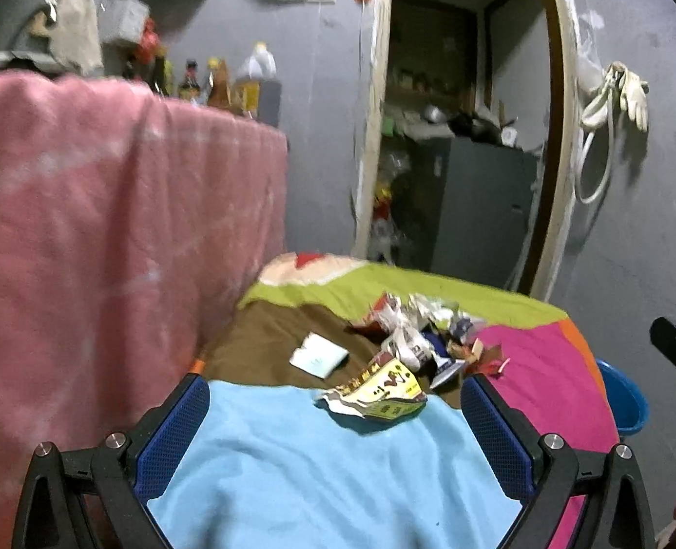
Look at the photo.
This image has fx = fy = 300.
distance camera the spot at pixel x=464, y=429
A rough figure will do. 19 cm
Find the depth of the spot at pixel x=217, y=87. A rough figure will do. 57 cm
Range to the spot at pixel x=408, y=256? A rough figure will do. 160 cm
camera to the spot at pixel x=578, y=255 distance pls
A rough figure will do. 86 cm
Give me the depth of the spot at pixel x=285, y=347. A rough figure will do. 28 cm
